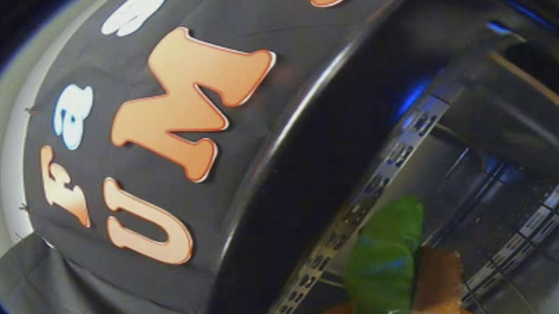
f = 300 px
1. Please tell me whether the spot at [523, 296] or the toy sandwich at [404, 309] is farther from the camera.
spot at [523, 296]
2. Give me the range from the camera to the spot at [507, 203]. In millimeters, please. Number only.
204
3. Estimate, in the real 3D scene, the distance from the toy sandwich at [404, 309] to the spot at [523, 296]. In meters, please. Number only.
0.156
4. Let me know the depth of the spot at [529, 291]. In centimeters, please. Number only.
13.4
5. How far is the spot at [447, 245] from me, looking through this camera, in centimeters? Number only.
26.8
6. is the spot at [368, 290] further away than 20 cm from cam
no
